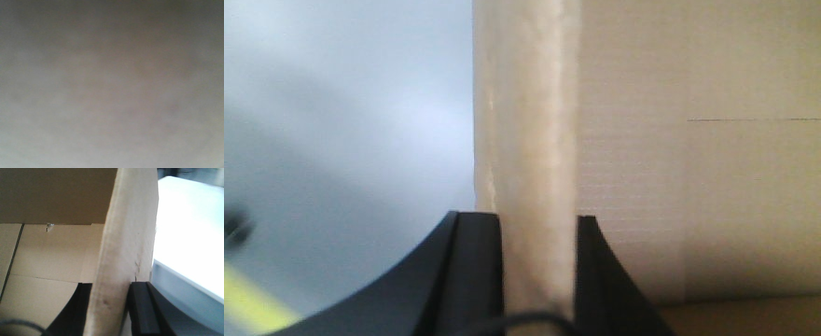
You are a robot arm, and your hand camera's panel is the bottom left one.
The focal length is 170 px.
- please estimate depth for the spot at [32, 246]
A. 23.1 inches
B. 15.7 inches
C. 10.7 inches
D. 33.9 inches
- B
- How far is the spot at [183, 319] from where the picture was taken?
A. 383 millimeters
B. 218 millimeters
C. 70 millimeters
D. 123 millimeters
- C
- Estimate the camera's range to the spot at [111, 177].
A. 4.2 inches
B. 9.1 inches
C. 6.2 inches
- B
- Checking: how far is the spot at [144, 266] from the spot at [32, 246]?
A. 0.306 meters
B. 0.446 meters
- A
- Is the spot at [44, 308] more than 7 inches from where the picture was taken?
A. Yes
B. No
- A
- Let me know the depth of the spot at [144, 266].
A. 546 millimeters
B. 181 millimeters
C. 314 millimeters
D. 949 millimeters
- B
